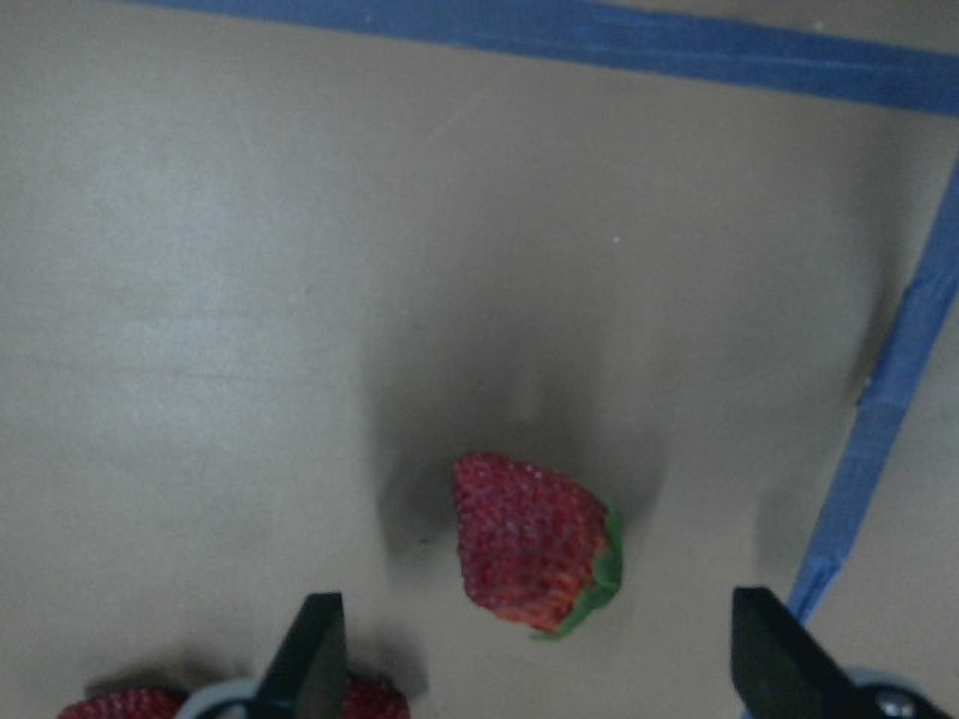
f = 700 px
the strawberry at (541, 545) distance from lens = 129 mm
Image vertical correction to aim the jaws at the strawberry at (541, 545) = up
